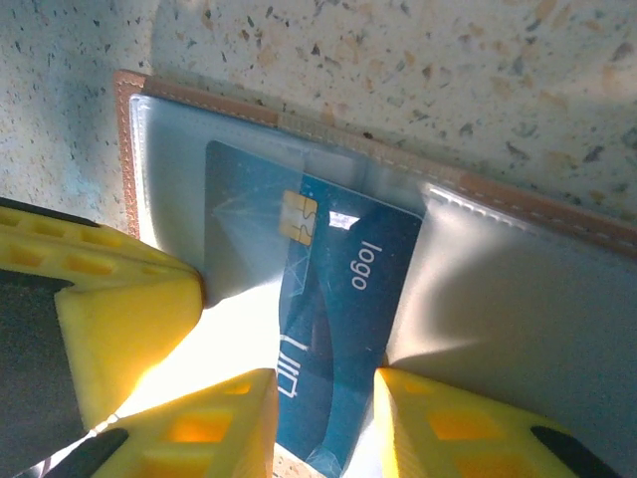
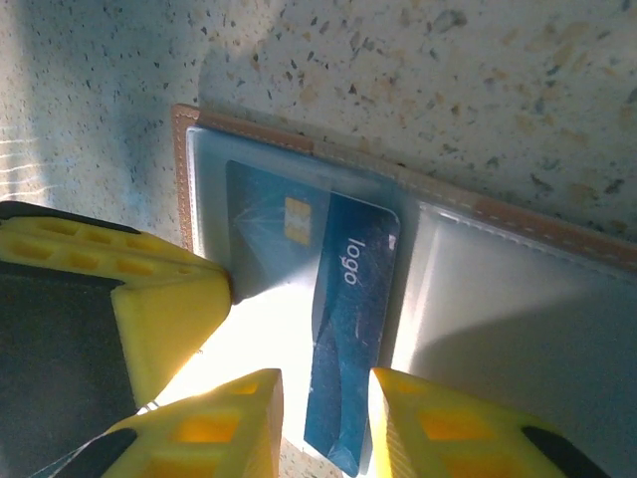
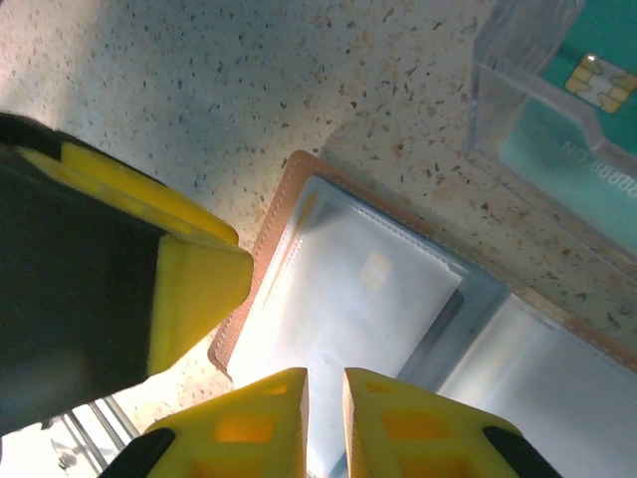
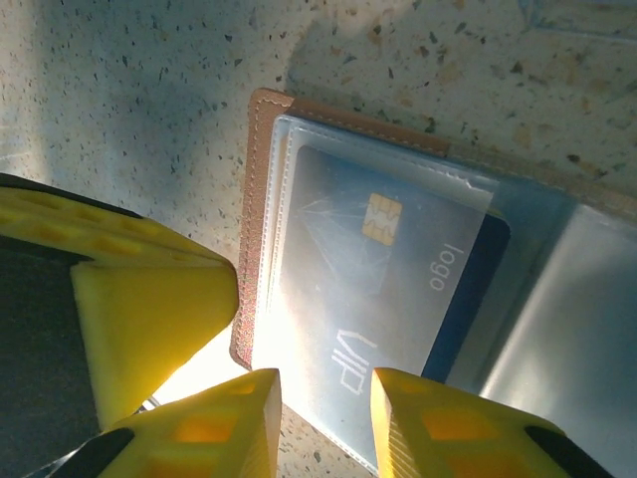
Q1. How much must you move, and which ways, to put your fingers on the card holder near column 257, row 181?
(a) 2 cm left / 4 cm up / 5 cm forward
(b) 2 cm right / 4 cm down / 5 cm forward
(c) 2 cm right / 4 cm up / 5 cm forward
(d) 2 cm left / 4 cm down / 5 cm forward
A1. (a)

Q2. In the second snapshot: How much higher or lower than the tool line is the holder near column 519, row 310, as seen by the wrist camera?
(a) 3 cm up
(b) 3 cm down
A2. (a)

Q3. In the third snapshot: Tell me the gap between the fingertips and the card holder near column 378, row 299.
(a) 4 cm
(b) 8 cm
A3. (a)

